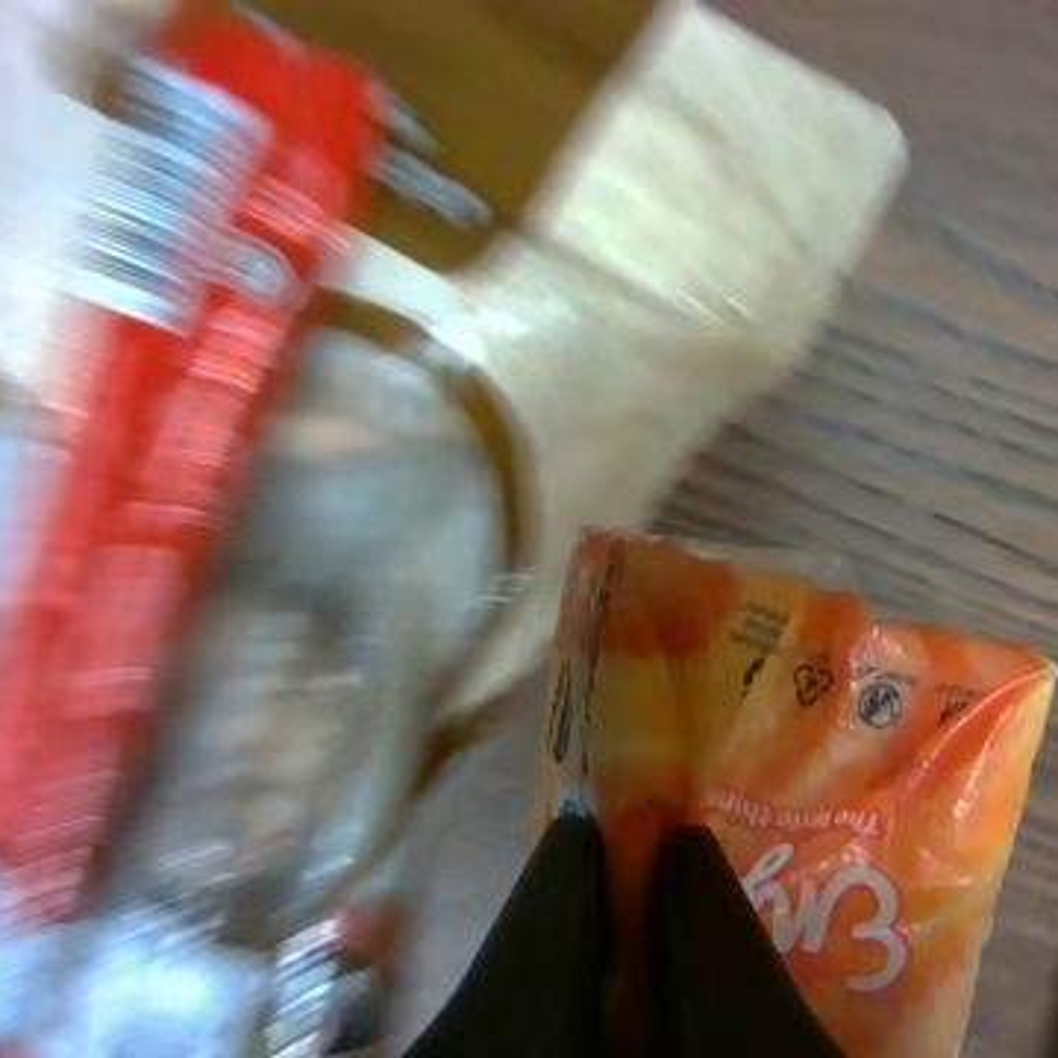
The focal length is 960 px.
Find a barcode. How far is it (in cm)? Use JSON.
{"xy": [186, 145], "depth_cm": 12.8}
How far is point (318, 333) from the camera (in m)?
0.132
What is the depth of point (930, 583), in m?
0.158
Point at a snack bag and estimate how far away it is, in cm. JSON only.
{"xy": [765, 718], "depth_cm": 9.4}
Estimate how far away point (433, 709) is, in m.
0.155
